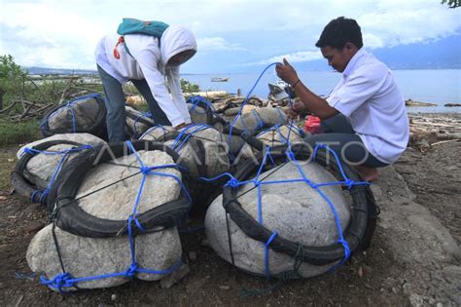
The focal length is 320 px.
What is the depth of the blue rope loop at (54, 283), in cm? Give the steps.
Edge pixels: (40, 282), (72, 277)
Actual size ~ 20.2 cm
Apparent size = sqrt((72 - 40)**2 + (282 - 277)**2) = 32 px
Depth = focal length * actual size / apparent size = 320 * 20.2 / 32 = 202.0 cm
